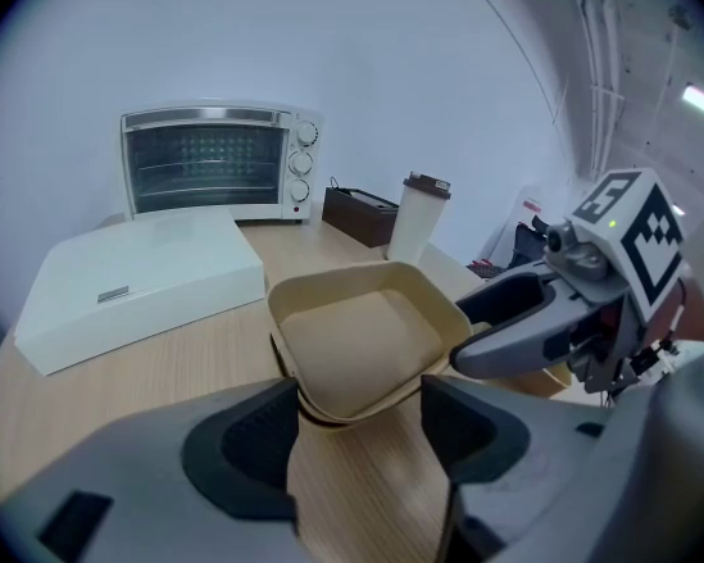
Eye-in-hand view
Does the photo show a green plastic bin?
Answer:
no
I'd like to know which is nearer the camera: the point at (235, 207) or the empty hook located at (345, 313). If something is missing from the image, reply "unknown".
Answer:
unknown
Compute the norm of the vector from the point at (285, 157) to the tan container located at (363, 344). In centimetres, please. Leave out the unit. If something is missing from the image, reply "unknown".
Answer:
41
